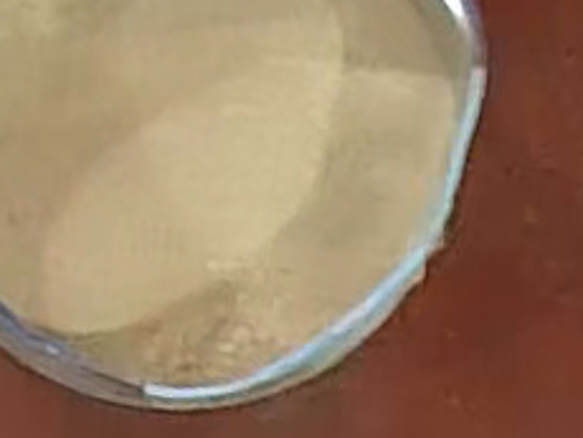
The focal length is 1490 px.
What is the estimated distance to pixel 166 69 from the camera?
415 mm

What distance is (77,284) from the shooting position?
401 millimetres

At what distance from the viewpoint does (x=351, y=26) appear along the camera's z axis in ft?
1.36

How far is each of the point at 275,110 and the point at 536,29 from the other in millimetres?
83

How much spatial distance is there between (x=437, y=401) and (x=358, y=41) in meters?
0.10

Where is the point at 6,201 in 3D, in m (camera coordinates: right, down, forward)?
(-0.078, -0.005, 0.403)

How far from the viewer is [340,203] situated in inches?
15.76

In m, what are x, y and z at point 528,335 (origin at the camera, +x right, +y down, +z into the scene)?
(0.065, 0.032, 0.411)

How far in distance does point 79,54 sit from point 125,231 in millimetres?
52

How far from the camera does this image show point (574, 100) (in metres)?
0.43

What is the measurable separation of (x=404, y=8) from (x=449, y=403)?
0.11 metres

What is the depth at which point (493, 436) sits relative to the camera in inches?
15.97

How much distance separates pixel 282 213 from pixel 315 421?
0.06m

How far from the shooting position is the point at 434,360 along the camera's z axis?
40.7cm

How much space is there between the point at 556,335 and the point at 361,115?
8.1 cm

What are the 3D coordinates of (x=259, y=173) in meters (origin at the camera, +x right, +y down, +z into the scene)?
(-0.009, -0.012, 0.406)

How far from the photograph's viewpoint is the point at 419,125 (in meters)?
0.40

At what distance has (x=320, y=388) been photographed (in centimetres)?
40.2
